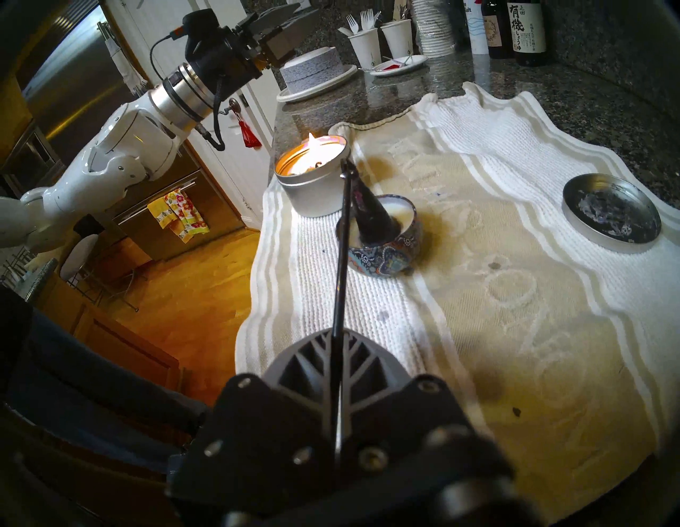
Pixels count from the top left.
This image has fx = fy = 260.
Point [322, 110] has a depth from the camera of 0.566 m.
The camera is separated from the small patterned candle @ [382, 250] by 0.162 m.
Point [181, 281] is at a depth of 1.912 m.
